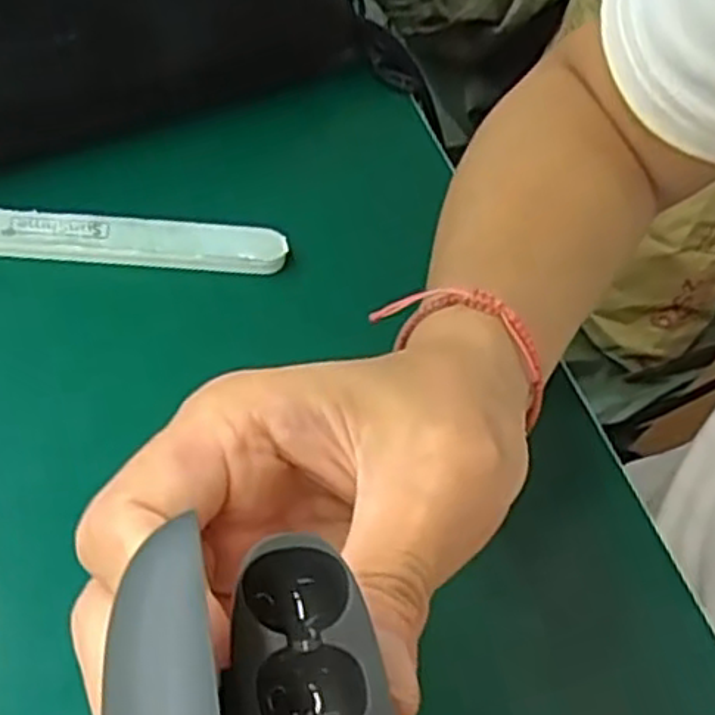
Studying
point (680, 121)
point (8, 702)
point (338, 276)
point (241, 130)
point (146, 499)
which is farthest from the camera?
point (241, 130)

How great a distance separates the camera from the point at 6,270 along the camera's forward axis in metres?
0.335

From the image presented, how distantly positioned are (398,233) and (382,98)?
0.297 ft

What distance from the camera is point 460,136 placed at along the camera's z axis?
137.0 centimetres

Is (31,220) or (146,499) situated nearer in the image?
(146,499)

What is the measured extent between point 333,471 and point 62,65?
0.249 meters

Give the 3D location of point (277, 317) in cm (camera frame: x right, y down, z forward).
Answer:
(-3.2, -1.4, 34.4)

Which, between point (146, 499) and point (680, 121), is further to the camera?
point (680, 121)

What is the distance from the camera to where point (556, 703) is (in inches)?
12.79

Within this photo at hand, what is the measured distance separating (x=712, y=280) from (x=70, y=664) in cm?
98.7

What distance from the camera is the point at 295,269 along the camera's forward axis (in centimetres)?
36.2

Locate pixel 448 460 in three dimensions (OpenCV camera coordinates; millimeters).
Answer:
(17, 21, 178)

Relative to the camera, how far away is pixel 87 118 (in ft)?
1.237

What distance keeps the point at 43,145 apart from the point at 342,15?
0.159 metres

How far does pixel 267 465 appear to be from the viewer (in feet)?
0.599

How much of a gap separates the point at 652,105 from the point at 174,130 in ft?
0.649

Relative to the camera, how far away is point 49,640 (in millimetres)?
243

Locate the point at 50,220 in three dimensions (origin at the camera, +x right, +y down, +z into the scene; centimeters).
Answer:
(-12.0, -5.2, 34.0)

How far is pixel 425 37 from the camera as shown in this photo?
4.042ft

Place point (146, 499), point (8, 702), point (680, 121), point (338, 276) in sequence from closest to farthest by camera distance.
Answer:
point (146, 499) < point (8, 702) < point (680, 121) < point (338, 276)

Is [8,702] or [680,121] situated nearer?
[8,702]

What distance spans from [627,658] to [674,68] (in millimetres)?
200

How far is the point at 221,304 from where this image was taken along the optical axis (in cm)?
34.2
